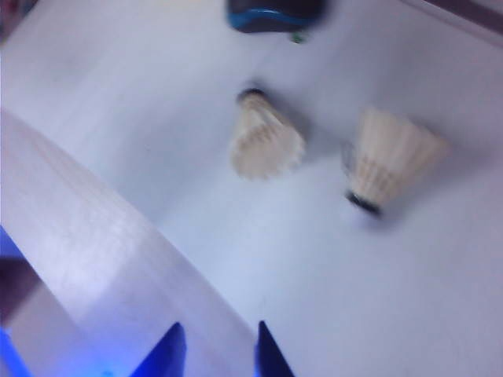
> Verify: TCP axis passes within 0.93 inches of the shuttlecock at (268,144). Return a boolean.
False
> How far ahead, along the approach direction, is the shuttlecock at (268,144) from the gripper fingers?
The shuttlecock at (268,144): 232 millimetres.
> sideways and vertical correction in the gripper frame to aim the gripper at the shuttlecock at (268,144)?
It's 15 millimetres to the right and 54 millimetres down in the gripper's frame.
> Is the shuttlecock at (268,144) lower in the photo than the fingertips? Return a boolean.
False.
